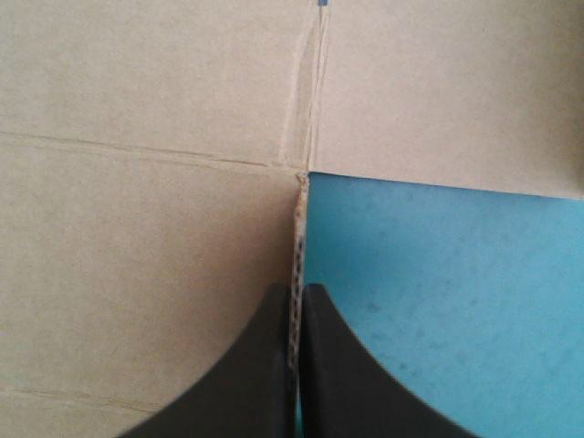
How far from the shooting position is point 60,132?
0.594ft

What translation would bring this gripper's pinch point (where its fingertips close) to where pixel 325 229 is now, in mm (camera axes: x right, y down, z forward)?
(13, -19, 61)

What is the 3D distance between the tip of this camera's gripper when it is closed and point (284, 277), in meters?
0.060

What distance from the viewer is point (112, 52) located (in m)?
0.178

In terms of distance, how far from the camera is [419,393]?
0.187m

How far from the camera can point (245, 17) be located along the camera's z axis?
177 millimetres

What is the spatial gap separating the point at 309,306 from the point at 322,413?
3.9 centimetres

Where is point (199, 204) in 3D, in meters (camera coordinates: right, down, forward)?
(-0.037, 0.003, 0.181)

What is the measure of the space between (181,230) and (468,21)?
14.0 centimetres

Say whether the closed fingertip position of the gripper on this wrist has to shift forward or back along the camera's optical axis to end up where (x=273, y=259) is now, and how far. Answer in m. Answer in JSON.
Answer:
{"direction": "forward", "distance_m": 0.059}

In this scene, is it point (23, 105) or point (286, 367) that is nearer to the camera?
point (286, 367)

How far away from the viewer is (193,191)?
0.594 feet

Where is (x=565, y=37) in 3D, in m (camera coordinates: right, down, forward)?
(0.106, -0.062, 0.175)

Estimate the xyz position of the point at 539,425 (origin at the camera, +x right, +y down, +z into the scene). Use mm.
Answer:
(103, 94, 187)

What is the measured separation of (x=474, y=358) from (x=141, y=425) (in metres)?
0.161

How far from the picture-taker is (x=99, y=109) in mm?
180

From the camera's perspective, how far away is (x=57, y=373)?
187 mm

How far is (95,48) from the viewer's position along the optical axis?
179 mm

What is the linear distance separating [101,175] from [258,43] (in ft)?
0.268

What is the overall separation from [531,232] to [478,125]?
0.048 m

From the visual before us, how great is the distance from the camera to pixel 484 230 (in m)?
0.183

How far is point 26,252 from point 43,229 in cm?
1.2

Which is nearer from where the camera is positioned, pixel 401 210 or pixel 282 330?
pixel 282 330

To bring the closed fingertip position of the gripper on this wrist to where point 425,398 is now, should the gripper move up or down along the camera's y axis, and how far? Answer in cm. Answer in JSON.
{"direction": "down", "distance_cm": 5.1}

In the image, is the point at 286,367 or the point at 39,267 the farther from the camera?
the point at 39,267
